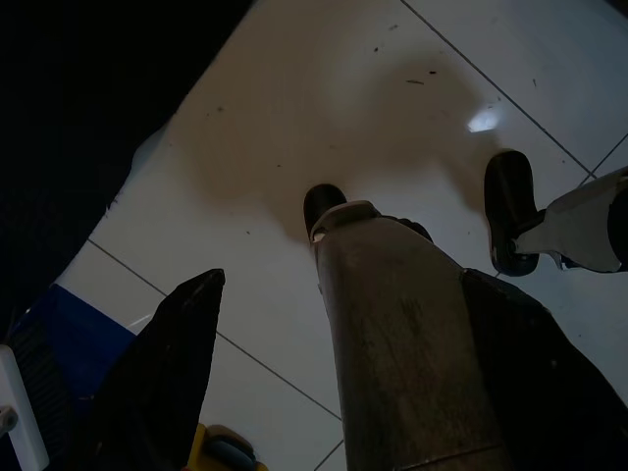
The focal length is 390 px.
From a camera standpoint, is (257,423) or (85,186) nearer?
(85,186)

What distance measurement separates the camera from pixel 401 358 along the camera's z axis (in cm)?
11.0

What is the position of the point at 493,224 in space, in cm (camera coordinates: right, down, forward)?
(25.6, -1.7, 56.0)

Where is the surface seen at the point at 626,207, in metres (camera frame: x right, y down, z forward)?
(0.243, -0.022, 0.301)

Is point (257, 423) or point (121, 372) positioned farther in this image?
point (257, 423)

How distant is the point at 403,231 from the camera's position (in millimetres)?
195

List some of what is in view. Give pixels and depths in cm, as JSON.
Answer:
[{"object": "white tile floor", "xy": [323, 119], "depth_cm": 53.6}]

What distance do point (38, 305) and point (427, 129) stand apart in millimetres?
616

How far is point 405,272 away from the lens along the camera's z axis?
0.471 ft

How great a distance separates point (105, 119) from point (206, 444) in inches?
20.05

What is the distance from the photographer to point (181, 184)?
1.798 ft

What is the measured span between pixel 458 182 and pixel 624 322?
34.7 cm

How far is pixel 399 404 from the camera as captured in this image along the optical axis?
10.0 cm

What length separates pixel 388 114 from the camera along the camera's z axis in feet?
1.76

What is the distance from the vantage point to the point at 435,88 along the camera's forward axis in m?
0.53

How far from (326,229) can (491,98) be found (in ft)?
1.26

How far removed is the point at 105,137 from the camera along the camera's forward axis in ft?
1.70

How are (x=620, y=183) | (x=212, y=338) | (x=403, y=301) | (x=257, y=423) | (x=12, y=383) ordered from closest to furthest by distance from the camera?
1. (x=212, y=338)
2. (x=403, y=301)
3. (x=620, y=183)
4. (x=12, y=383)
5. (x=257, y=423)
